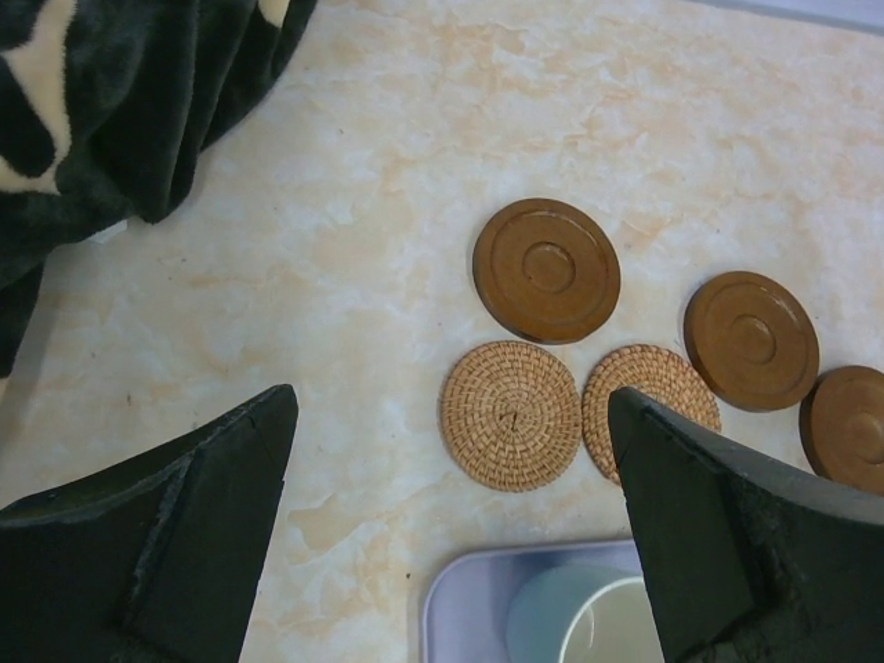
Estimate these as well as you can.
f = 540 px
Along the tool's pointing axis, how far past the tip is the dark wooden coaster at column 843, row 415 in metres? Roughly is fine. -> 0.13 m
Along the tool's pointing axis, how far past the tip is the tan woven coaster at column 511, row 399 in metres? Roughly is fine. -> 0.11 m
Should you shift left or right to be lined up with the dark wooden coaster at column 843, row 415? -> Right
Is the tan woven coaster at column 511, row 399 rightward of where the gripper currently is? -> Yes
